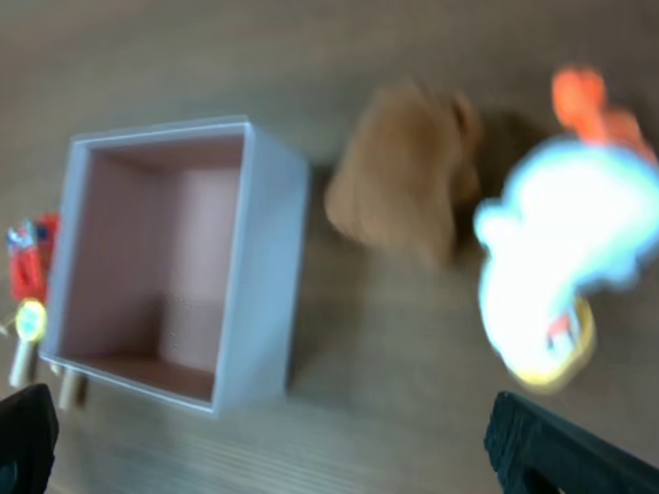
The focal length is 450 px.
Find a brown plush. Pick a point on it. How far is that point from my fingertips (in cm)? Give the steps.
Where the fingertips would meet: at (279, 409), depth: about 9.5 cm
Brown plush: at (404, 180), depth: about 25.6 cm
Ahead = object depth - fingertip depth = 25.6 - 9.5 = 16.1 cm
Right of the fingertips: about 7.2 cm
Down from the fingertips: about -7.2 cm
Distance = sqrt(ahead^2 + right^2 + down^2) = sqrt(16.1^2 + 7.2^2 + (-7.2)^2) = 19.0 cm
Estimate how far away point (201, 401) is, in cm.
28.9
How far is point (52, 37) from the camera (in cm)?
58.9
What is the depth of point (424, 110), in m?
0.26
